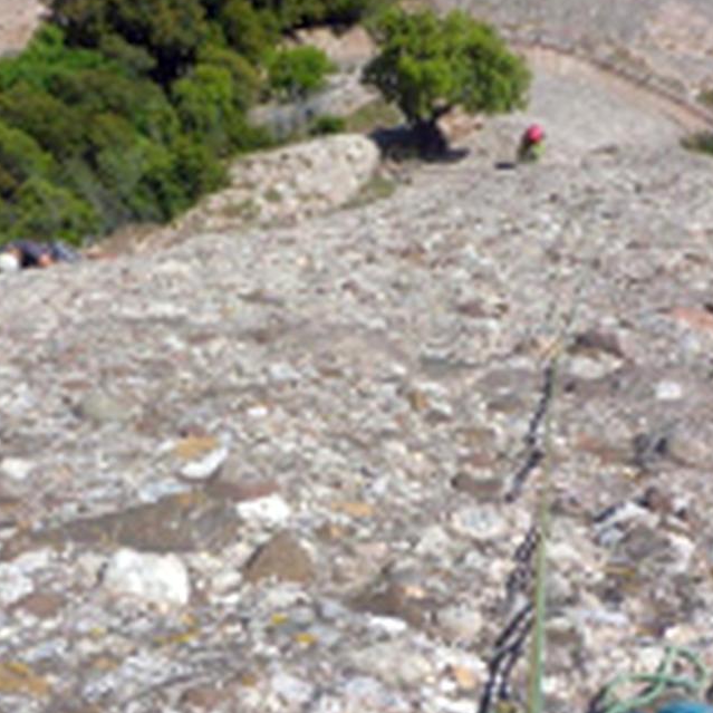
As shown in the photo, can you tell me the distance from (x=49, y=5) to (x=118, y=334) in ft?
83.2

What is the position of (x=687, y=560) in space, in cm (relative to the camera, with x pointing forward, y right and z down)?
(419, 117, 72)

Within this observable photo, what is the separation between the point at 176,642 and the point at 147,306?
345cm

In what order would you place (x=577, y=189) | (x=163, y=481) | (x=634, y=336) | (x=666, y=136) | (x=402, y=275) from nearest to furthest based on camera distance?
(x=163, y=481) < (x=634, y=336) < (x=402, y=275) < (x=577, y=189) < (x=666, y=136)

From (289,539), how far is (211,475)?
606 mm

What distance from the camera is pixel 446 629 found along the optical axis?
3689 mm

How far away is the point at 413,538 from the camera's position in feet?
13.9

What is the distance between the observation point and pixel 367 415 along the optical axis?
17.2 ft

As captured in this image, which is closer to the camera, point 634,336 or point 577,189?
point 634,336

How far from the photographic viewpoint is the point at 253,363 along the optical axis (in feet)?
19.0

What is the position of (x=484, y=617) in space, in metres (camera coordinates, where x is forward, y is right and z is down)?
(3.79, 0.41, 0.84)

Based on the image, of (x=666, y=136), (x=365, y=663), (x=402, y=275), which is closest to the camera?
(x=365, y=663)

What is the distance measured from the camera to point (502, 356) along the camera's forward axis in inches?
245

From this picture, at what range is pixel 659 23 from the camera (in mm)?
29433

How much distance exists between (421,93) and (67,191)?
7589 millimetres

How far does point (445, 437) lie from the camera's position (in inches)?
203

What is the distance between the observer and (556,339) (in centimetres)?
638

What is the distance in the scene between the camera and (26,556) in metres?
3.94

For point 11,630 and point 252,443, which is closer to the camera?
point 11,630

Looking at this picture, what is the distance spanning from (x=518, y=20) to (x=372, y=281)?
2444 centimetres

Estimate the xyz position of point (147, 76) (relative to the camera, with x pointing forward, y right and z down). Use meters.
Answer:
(27.68, -4.90, -6.57)

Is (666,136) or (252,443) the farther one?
(666,136)

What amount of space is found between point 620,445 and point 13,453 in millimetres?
2567
